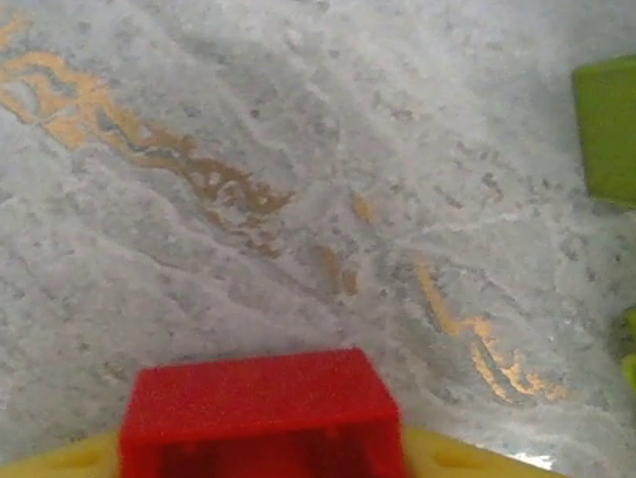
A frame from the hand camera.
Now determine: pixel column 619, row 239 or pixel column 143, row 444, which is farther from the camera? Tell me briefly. That would be pixel column 619, row 239.
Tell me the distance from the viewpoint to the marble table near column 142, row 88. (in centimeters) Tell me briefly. Around 8.2 cm.
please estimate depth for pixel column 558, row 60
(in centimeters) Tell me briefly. It's about 9.0 cm away.
